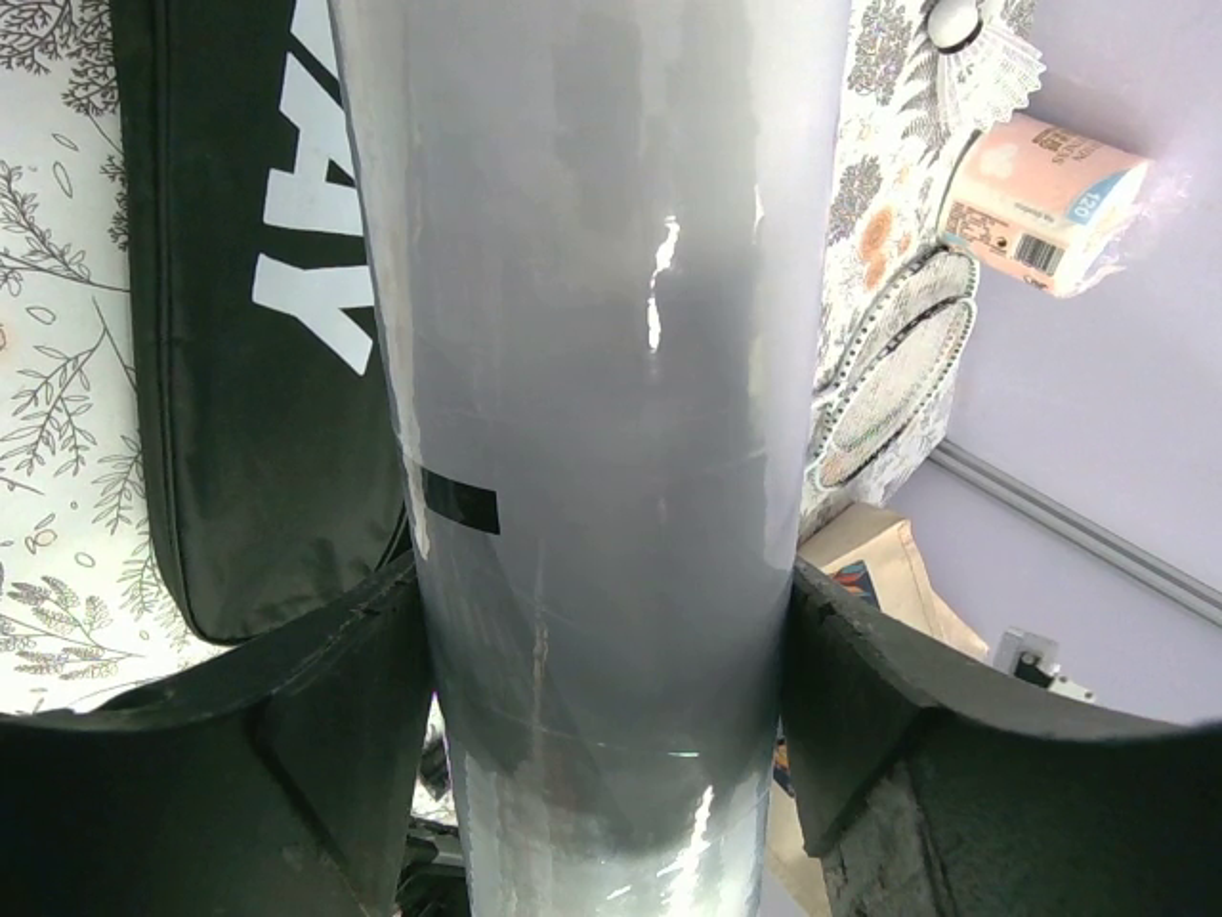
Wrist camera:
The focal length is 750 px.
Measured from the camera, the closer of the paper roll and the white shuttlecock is the white shuttlecock.
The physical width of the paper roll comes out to 12.7cm.
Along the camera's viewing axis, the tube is 7.4cm out.
